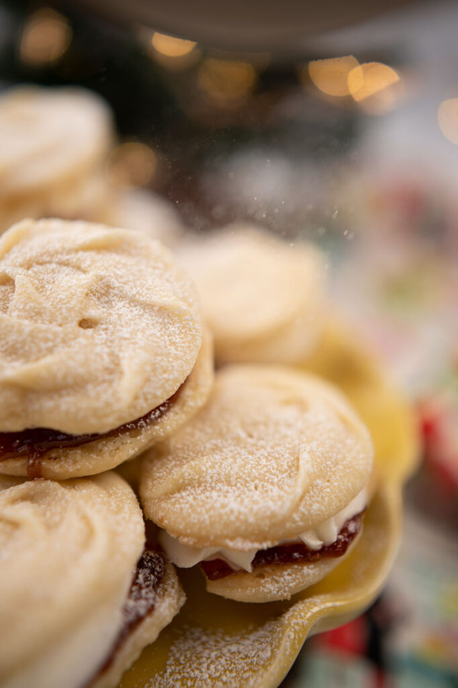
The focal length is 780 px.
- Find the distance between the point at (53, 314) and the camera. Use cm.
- 17.9 centimeters
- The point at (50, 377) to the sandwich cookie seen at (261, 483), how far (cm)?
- 5.5 centimeters
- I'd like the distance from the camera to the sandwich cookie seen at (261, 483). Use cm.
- 18.3 centimeters
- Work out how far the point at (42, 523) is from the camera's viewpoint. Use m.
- 0.169 meters
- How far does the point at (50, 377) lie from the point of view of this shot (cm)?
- 17.2 centimeters
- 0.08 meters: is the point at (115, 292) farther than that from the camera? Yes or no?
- Yes
